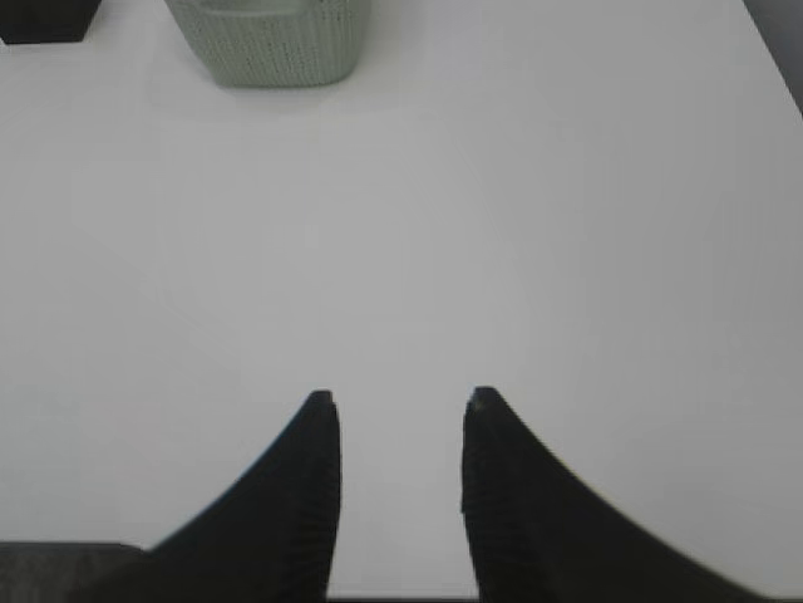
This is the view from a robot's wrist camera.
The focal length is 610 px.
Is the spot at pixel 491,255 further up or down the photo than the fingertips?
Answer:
Up
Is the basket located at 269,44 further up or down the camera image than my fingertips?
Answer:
Up
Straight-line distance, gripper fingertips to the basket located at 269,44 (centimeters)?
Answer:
Roughly 40.4 centimeters
